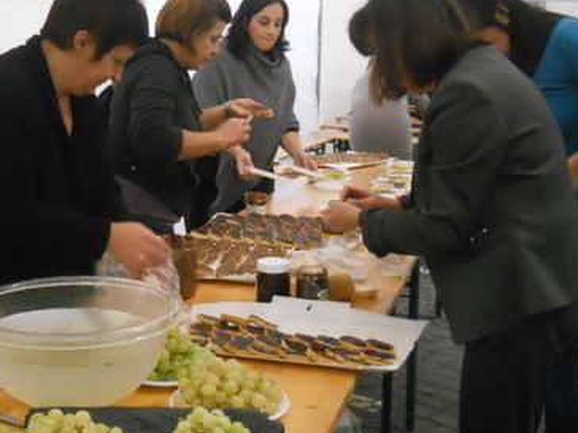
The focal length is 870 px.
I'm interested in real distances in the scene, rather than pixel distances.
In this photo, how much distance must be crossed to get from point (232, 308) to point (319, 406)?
23.9 inches

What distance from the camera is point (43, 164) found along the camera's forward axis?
1877 millimetres

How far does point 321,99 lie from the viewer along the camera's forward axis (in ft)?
32.5

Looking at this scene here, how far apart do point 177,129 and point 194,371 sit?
1.23 meters

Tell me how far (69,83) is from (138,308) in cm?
57

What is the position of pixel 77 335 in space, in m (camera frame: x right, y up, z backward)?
(-0.34, -0.19, -1.37)

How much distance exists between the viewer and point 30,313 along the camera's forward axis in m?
1.58

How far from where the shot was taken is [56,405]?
58.1 inches

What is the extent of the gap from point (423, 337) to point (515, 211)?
2.92 meters

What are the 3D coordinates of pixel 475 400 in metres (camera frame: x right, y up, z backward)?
(0.42, -0.42, -1.99)

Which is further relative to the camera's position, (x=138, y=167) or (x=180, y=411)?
(x=138, y=167)

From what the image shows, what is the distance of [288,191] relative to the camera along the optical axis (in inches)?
157

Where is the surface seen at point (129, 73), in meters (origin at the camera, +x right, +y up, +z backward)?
(-0.52, 0.46, -2.80)

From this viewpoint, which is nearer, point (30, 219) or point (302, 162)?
point (30, 219)

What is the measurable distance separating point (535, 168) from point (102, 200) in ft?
3.32

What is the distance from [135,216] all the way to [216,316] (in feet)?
2.67

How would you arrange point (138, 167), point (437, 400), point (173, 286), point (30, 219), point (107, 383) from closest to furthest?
point (107, 383), point (30, 219), point (173, 286), point (138, 167), point (437, 400)

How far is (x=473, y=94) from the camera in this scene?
174cm

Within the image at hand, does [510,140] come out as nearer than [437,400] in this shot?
Yes

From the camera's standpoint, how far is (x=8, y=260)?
75.6 inches

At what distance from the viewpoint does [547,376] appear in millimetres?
2029

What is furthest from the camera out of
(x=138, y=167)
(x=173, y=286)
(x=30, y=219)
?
(x=138, y=167)

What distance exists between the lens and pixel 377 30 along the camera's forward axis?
6.07ft
